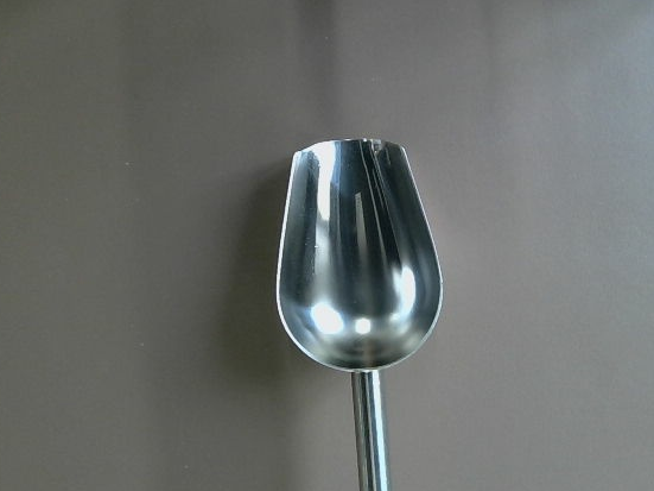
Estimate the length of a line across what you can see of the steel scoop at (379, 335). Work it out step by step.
True size ≈ 8.1 cm
Endpoints: (289, 335), (429, 335)
Size in the image = 429 − 289 = 140 px
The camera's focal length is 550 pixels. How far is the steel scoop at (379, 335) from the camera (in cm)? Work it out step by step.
Depth = focal length × true size ÷ size in the image = 550 × 8.1 ÷ 140 = 31.8 cm
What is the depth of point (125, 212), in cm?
36.1
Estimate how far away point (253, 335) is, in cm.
36.1
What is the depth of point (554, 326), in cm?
36.3
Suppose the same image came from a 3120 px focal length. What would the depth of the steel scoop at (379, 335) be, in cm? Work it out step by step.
Depth = focal length × true size ÷ size in the image = 3120 × 8.1 ÷ 140 = 180.5 cm
